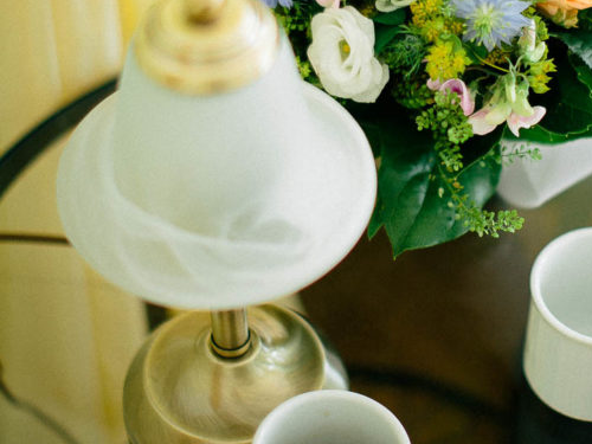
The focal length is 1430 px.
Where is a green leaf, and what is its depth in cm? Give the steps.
Position in the image: (423, 188)
Endpoints: (368, 229), (495, 139)
Apparent span = √((495 - 368)² + (229 - 139)²) = 156 px
Real span ≈ 8.8 cm
Distance = focal length × real span / apparent span = 1430 × 8.8 / 156 = 80.7 cm
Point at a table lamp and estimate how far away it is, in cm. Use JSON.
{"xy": [213, 224], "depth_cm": 60.9}
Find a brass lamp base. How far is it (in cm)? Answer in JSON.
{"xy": [216, 391], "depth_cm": 77.0}
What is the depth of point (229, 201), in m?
0.607
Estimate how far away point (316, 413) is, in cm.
72.3
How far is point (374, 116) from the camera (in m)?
0.821
